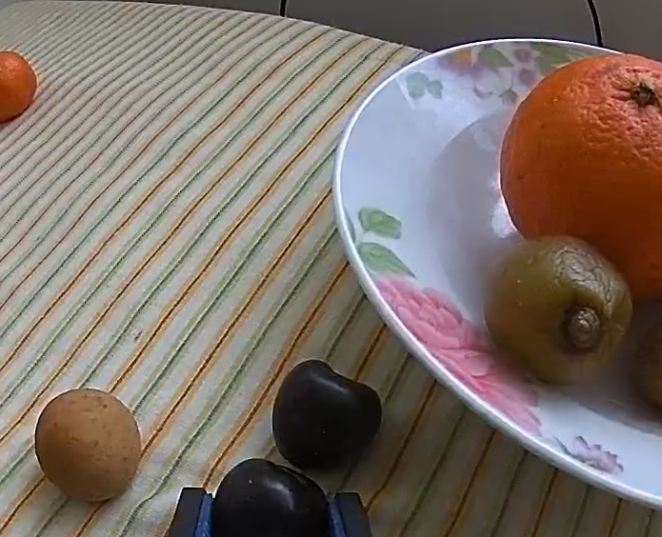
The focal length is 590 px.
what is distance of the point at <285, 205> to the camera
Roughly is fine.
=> ~8 inches.
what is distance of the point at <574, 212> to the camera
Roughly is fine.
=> ~5 inches.
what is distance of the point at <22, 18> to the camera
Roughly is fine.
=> ~14 inches.
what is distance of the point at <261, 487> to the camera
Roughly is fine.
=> ~4 inches.
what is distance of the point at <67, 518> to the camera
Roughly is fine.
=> ~5 inches.
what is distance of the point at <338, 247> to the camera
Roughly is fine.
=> ~7 inches.
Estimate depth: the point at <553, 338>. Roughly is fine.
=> ~4 inches.
